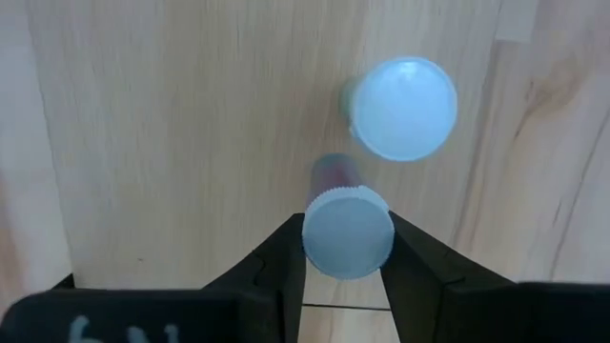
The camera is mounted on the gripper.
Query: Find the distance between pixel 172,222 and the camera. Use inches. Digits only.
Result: 5.9
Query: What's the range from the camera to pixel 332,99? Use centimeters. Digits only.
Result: 13.3
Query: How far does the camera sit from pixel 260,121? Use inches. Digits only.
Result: 5.4
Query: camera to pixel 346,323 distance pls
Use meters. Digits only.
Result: 0.219
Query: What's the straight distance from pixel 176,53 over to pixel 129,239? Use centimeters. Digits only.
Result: 9.3
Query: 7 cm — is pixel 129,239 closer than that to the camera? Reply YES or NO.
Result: NO.
